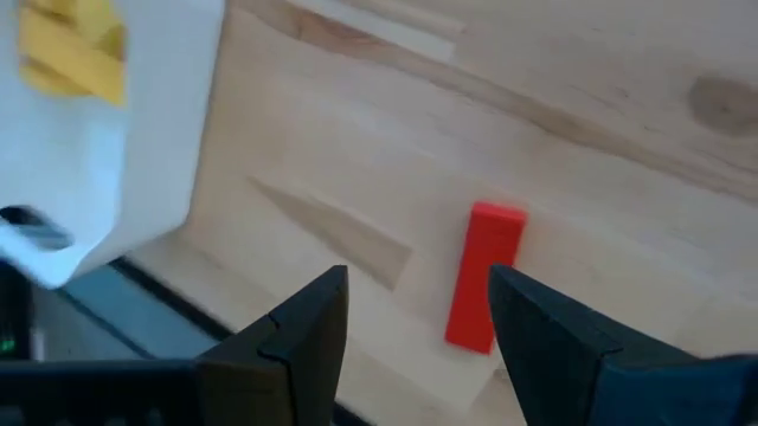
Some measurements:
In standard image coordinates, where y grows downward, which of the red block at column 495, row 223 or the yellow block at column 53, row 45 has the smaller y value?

the yellow block

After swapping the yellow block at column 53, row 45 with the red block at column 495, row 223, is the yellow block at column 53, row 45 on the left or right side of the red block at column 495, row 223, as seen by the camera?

right

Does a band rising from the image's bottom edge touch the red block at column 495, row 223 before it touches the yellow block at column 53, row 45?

yes

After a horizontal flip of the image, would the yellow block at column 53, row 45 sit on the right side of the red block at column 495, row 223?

yes

